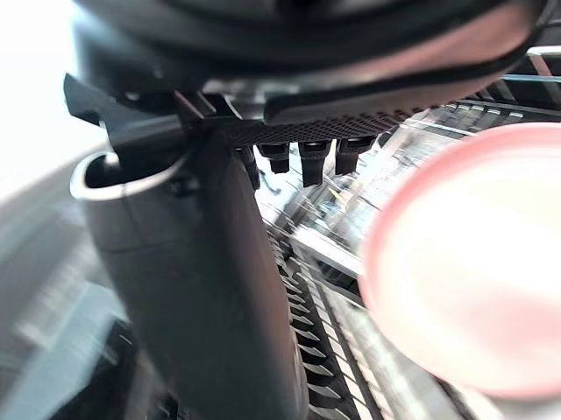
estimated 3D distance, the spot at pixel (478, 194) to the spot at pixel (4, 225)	22.6 in
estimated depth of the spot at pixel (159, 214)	1.9 in
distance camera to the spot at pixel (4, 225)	14.5 in
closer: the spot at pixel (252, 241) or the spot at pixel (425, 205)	the spot at pixel (252, 241)
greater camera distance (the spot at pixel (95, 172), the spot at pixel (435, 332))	the spot at pixel (435, 332)
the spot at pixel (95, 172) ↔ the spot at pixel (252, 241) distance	1.4 in
